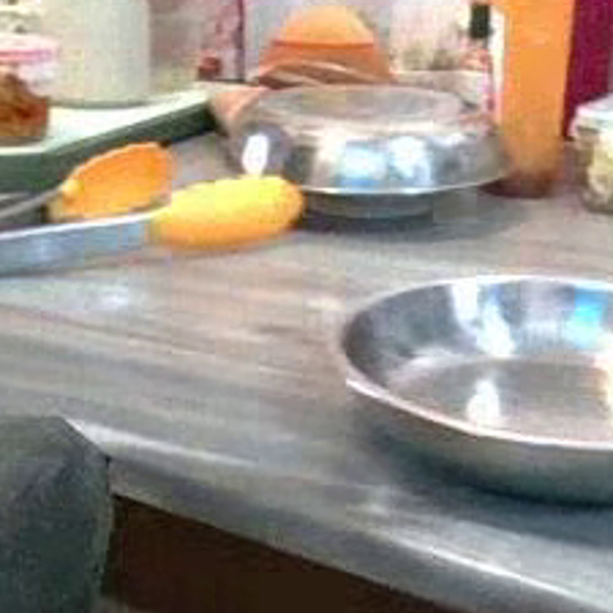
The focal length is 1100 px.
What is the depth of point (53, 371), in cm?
40.9
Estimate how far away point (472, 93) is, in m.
0.785
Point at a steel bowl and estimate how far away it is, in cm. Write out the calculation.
Location: (374, 153)
Endpoints: (232, 151), (502, 151)
Apparent span = 502 − 232 = 270 px
Actual span ≈ 15.7 cm
Depth = focal length × actual span / apparent span = 1100 × 15.7 / 270 = 64.0 cm
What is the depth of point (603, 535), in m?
0.325
